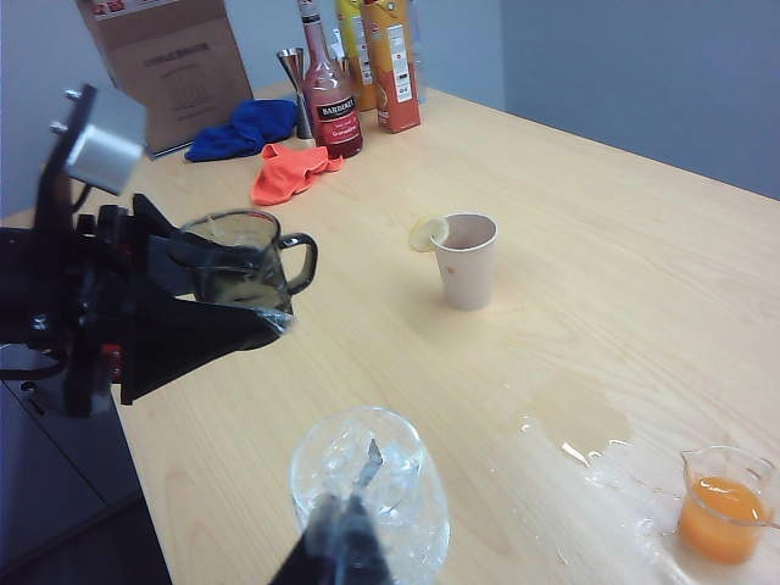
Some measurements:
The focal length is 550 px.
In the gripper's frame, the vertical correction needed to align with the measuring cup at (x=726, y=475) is 26.7 cm down.
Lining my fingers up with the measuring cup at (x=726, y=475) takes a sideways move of 26.0 cm to the right.
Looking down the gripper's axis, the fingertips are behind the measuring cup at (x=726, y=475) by 23.6 cm.
